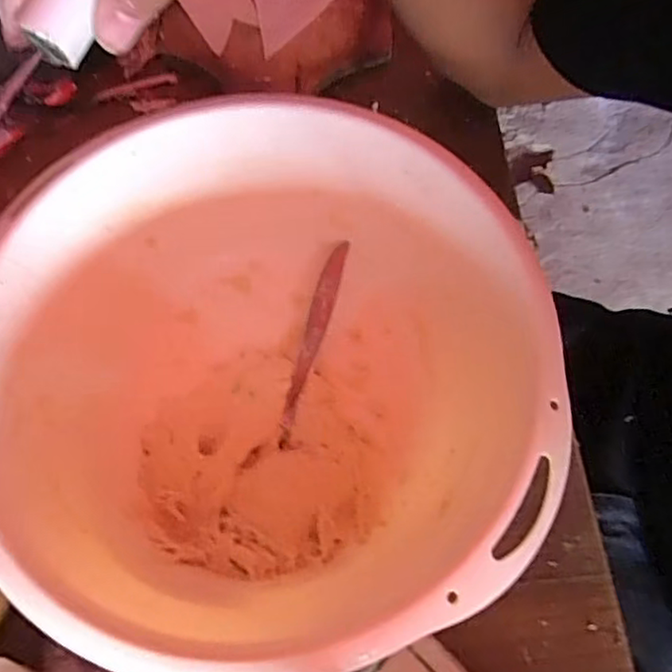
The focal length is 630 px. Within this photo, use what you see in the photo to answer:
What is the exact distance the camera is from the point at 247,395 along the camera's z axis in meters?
0.33

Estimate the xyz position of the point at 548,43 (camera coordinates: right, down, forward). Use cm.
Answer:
(11.7, -16.1, 33.3)

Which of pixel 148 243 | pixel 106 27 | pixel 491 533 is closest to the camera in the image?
pixel 106 27

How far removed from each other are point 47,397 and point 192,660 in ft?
0.46

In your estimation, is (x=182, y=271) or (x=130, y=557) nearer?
(x=130, y=557)

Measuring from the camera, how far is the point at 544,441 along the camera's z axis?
24.3 centimetres

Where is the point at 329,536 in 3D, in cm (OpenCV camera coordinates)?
(-0.3, 9.5, 31.1)

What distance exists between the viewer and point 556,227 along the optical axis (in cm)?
126.5

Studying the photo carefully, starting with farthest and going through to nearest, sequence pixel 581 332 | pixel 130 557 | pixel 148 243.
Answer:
pixel 581 332 > pixel 148 243 > pixel 130 557

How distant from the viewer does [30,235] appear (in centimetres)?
27.9

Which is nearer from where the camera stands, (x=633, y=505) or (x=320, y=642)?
(x=320, y=642)

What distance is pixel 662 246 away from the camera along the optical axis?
49.15 inches

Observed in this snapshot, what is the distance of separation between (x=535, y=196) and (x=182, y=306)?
1098 millimetres

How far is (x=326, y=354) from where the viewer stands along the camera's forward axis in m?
0.35

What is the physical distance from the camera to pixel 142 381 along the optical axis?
1.131 ft

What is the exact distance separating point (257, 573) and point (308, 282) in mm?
159

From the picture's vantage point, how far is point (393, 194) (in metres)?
0.32

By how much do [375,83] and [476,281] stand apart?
20.1cm

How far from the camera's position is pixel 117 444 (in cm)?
32.5

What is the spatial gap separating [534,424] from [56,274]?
226 mm

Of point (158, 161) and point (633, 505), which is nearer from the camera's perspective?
point (158, 161)

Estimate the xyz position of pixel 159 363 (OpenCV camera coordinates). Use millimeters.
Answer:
(-98, 15, 351)

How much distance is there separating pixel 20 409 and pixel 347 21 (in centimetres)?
33.8
